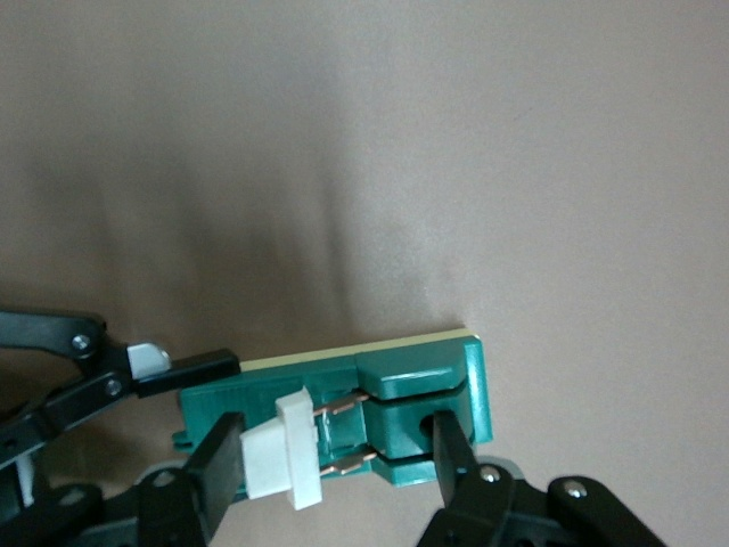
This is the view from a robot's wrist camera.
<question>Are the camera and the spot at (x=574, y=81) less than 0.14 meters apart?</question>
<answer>No</answer>
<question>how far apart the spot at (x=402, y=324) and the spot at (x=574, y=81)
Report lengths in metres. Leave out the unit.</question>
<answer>0.13</answer>
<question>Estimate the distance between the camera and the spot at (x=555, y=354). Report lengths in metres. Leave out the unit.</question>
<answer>0.21</answer>
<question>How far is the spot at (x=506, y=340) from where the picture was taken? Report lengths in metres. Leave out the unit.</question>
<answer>0.20</answer>
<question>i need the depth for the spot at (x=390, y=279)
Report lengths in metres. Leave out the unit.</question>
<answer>0.20</answer>
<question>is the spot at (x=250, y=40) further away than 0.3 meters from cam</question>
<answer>No</answer>
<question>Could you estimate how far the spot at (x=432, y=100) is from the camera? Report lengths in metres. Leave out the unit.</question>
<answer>0.19</answer>
